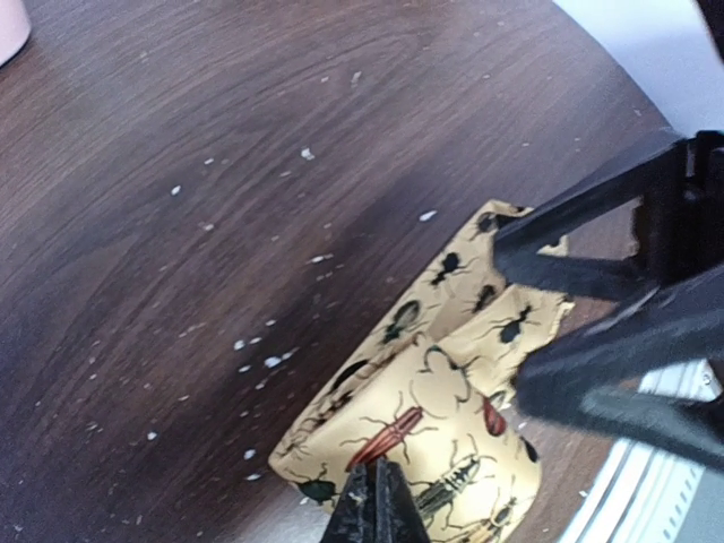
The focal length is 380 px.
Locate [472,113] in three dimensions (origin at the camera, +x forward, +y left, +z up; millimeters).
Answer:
(223, -64, 108)

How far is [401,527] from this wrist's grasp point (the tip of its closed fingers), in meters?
0.032

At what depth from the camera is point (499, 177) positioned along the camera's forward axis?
0.702ft

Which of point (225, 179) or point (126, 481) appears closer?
point (126, 481)

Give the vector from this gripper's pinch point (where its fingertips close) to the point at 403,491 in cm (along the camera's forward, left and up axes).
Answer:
(-1.8, -0.6, 0.6)

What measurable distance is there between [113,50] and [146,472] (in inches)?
9.17

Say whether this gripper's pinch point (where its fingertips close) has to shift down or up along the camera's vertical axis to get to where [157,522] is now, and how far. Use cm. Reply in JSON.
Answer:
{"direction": "down", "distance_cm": 4.7}

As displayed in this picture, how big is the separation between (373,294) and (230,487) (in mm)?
105

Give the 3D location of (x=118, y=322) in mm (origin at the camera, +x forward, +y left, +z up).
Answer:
(136, 108, -17)

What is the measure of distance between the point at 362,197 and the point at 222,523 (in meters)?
0.163

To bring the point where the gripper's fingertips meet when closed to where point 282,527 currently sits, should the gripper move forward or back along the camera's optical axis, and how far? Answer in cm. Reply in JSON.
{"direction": "forward", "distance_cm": 4.1}

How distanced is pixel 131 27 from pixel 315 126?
5.88 inches

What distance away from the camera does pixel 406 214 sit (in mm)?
188

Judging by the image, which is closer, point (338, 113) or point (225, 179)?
point (225, 179)

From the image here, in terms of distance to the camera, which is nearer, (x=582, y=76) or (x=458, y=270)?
(x=458, y=270)

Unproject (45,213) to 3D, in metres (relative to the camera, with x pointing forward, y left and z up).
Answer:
(0.135, 0.159, 0.034)

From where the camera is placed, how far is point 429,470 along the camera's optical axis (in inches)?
3.58

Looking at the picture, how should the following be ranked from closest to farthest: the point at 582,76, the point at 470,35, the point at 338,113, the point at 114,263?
the point at 114,263, the point at 338,113, the point at 470,35, the point at 582,76

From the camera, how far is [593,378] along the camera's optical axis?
0.209ft

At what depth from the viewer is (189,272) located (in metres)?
0.151

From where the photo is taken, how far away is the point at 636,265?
121mm

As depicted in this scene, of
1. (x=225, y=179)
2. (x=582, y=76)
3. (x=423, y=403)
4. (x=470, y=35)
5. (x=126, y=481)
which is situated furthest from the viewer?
(x=582, y=76)

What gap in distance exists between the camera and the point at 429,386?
0.324 ft

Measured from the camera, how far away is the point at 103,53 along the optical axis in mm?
163

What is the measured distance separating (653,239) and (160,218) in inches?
7.86

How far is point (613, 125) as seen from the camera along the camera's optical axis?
0.278 m
